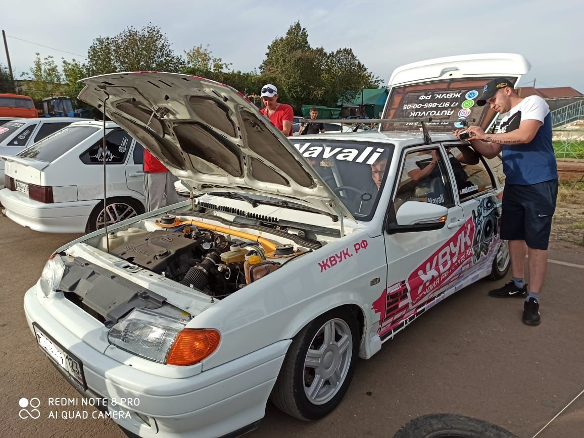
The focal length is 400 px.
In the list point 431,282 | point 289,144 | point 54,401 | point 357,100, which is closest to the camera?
point 289,144

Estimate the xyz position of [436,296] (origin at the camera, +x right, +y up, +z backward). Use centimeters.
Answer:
(116, -62, -322)

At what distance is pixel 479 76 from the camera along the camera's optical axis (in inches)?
198

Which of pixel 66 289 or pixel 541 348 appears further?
pixel 541 348

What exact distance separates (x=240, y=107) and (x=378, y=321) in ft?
5.21

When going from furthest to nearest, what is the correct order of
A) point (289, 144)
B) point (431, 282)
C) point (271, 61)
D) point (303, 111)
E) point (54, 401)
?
point (271, 61) > point (303, 111) > point (431, 282) > point (54, 401) > point (289, 144)

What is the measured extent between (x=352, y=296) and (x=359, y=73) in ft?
141

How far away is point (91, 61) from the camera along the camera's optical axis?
79.5 feet

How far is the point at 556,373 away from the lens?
9.30 feet

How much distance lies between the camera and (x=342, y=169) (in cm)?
302

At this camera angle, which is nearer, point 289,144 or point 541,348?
point 289,144

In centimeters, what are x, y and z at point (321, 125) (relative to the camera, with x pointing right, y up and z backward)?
(75, 237, -1018)

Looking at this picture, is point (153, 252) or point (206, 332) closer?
point (206, 332)

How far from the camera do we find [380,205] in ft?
8.65

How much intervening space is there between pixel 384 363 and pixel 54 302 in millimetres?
2211

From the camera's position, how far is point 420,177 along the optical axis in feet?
10.2

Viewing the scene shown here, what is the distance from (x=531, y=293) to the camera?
3643mm

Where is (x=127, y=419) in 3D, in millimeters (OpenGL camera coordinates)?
(-763, -927, -1863)

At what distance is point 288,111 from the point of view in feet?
18.2

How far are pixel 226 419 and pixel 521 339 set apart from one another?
2.59m

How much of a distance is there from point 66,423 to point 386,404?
1900mm

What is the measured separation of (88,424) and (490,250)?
11.8 ft

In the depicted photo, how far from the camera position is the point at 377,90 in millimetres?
31078
